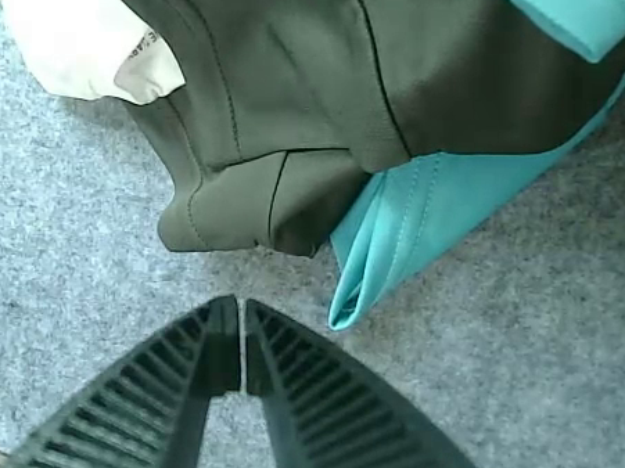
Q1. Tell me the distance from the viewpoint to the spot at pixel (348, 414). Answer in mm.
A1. around 100mm

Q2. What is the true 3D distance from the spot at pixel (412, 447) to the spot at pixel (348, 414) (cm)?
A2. around 1cm

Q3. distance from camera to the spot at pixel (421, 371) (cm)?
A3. around 22cm

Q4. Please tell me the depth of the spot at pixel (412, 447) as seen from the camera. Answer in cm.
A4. around 9cm

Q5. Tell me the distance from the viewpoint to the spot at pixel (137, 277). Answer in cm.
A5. around 25cm

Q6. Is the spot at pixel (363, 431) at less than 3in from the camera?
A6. no

